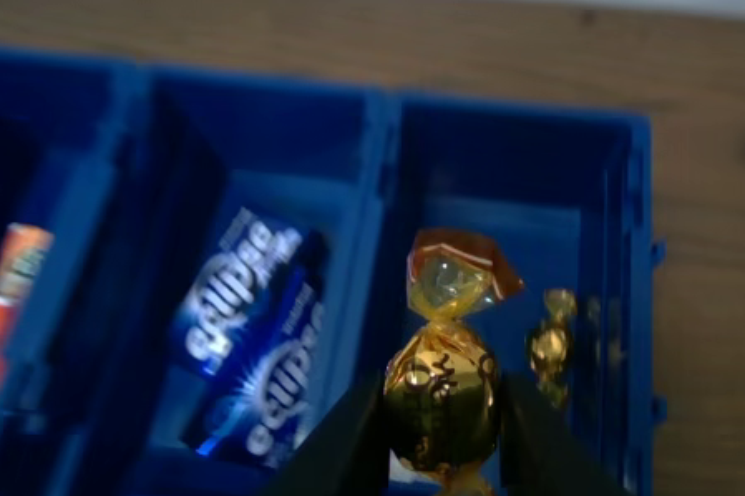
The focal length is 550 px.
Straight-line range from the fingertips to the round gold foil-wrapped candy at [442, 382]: 1.5 cm.
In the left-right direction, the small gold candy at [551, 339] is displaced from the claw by 4.1 cm right.
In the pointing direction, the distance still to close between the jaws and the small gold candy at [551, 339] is 10.8 cm.
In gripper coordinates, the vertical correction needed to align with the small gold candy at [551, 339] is 8.8 cm down.
